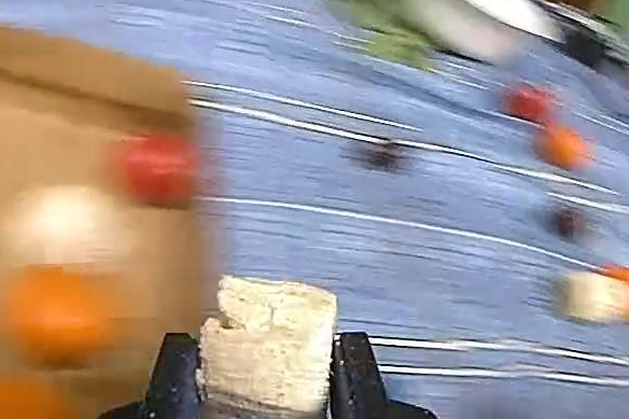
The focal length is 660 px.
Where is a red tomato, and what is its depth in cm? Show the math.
Pixel: (158, 166)
Opposite edges: (122, 169), (196, 169)
Apparent size = 196 − 122 = 74 px
Actual size ≈ 3.0 cm
Depth = focal length × actual size ÷ apparent size = 660 × 3.0 ÷ 74 = 26.8 cm
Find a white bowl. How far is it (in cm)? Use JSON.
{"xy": [470, 10], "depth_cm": 48.1}
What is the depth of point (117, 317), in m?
0.230
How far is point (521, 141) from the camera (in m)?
0.455
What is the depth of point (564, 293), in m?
0.329
